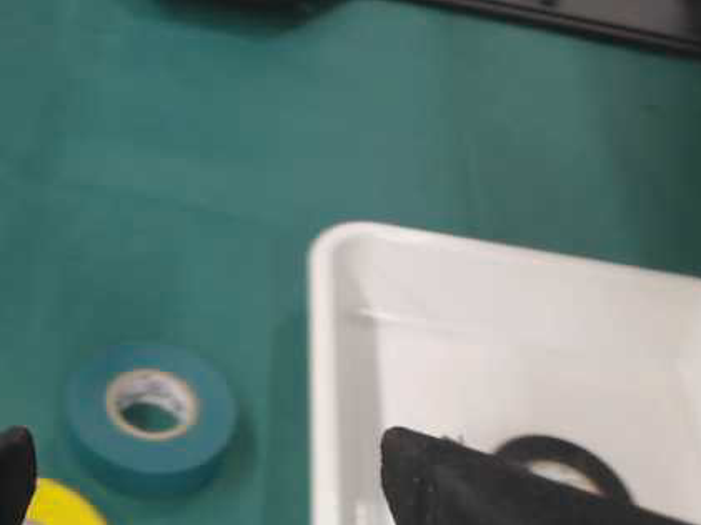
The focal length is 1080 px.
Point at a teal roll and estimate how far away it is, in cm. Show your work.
Pixel: (149, 410)
Endpoints: (69, 419), (235, 419)
Size in the image = 235 − 69 = 166 px
Physical size ≈ 6.8 cm
Distance = focal length × physical size ÷ size in the image = 1080 × 6.8 ÷ 166 = 44.2 cm
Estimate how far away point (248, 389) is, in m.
0.479
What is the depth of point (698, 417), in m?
0.517
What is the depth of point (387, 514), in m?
0.446
